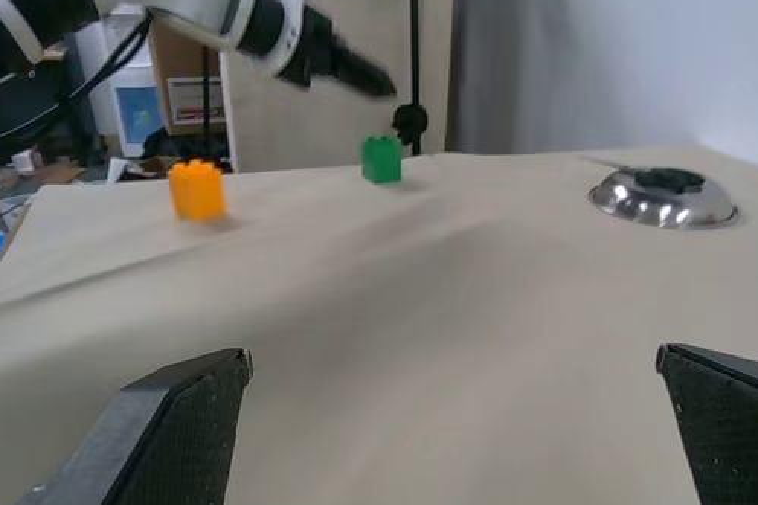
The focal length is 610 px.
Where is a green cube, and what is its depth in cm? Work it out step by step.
Position in the image: (382, 150)
Endpoints: (382, 136), (382, 182)
Size in pixels = 182 - 136 = 46 px
True size ~ 4.6 cm
Distance from the camera = focal length * true size / size in pixels = 610 * 4.6 / 46 = 61.0 cm
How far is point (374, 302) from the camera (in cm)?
39.4
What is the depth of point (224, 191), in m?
0.577
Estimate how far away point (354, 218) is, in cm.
53.0
